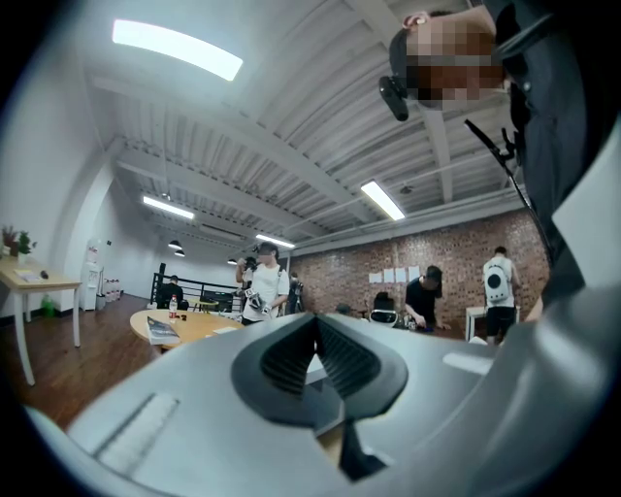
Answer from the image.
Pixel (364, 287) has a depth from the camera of 3.28 m.
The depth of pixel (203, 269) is 4.24 m.
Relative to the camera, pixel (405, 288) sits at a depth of 2.63 m.
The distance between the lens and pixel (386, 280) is 2.96 m.
